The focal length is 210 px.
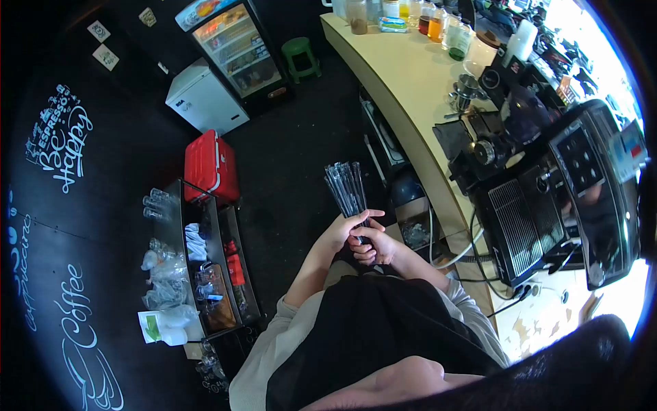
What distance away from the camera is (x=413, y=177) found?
1.157 metres

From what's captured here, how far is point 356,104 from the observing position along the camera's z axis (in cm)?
172.6

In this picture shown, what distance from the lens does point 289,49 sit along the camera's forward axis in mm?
1654

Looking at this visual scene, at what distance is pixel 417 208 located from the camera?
114.3 cm

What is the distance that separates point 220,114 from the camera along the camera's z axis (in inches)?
67.68

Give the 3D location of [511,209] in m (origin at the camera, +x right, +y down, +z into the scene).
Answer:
(0.491, -0.008, 0.421)

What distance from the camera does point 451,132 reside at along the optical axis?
57.2 centimetres

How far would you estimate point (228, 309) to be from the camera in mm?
1185

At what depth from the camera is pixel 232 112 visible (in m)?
1.800

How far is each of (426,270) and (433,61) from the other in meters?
0.856

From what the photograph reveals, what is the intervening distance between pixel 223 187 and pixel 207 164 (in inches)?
9.31

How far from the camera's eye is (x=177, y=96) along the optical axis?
128.1 centimetres

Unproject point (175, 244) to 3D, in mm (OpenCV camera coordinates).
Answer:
(-915, 189, 963)

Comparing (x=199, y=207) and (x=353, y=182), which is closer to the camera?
(x=353, y=182)

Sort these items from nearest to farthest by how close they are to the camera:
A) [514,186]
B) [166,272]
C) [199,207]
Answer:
[514,186] < [166,272] < [199,207]

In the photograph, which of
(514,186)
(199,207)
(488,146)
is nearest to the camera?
(488,146)

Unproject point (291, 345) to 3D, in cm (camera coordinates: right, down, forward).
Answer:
(-5.5, 17.6, 23.4)

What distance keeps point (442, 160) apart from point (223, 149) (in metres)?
1.747

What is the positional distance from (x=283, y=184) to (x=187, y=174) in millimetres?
873

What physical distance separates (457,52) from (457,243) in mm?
860

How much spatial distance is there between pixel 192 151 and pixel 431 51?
76.87 inches

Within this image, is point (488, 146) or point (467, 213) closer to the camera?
point (488, 146)
